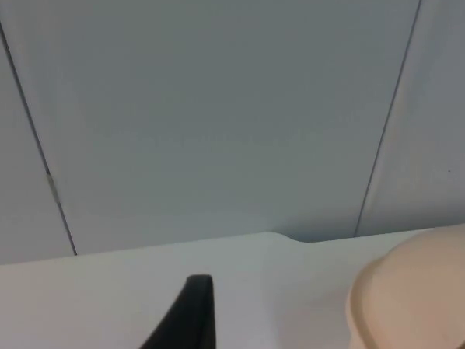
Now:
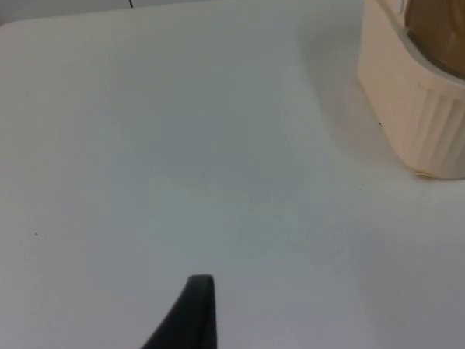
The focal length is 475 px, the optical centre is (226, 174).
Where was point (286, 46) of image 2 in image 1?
[257, 327]
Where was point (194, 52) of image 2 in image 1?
[148, 336]
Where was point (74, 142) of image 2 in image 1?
out of view
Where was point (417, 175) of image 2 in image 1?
out of view
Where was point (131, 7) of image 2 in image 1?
[74, 254]
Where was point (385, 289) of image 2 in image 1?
out of view
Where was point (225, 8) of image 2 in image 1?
[185, 259]
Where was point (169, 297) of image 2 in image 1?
out of view
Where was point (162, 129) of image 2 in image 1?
out of view
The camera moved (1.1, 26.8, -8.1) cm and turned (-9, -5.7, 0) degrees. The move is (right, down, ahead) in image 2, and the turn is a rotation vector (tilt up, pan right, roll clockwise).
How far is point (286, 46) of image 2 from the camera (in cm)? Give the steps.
Match in image 1: (257, 327)
Lens distortion: small
Without the rotation = (257, 327) rotated by (9, 5.7, 0) degrees = (303, 249)
Shift in y = 249 - 46 = 203 px
Pixels from centre = 249 - 174 = 75 px
Depth = (focal length * move down - pixels from centre * move ahead) / shift = (475 * 26.8 - 75 * (-8.1)) / 203 = (12730 - (-607.5)) / 203 = 13337.5 / 203 = 65.7 cm
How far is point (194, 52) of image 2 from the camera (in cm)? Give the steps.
Match in image 1: (148, 336)
Lens distortion: small
Without the rotation = (148, 336) rotated by (9, 5.7, 0) degrees = (198, 255)
Shift in y = 255 - 52 = 203 px
Pixels from centre = 255 - 174 = 81 px
Depth = (focal length * move down - pixels from centre * move ahead) / shift = (475 * 26.8 - 81 * (-8.1)) / 203 = (12730 - (-656.1)) / 203 = 13386.1 / 203 = 65.9 cm
